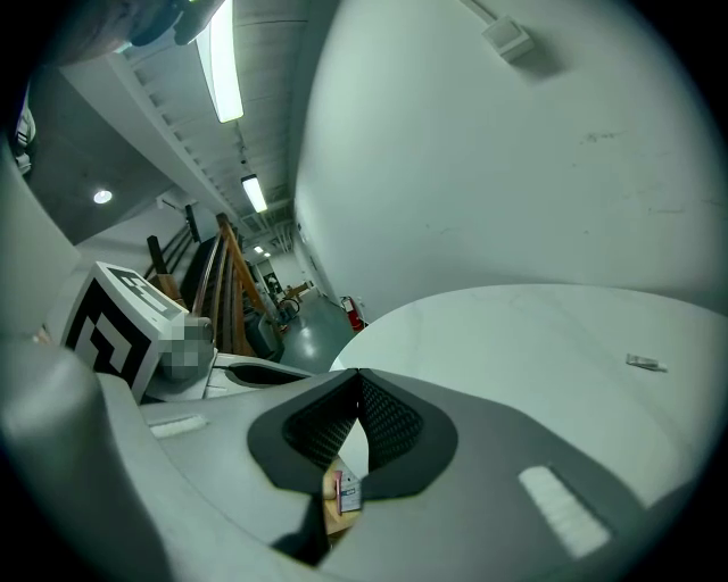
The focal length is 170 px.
Operator: I'd like the distance from the camera to the point at (307, 215).
Robot: 2.29 m
Operator: Tell me the distance from the viewpoint to the point at (342, 325).
Robot: 2.49 m
Operator: Depth of the point at (421, 214) from the viewer?
Robot: 0.63 m
Operator: Estimate how far from the lens the point at (362, 360) is.
Robot: 0.38 m
Operator: Determine whether the point at (345, 300) is positioned farther from the camera than the point at (404, 129). Write 1 for yes and 0 for no.
Robot: 1
Operator: Looking at this photo, what's the depth of the point at (274, 279)?
Robot: 3.94 m
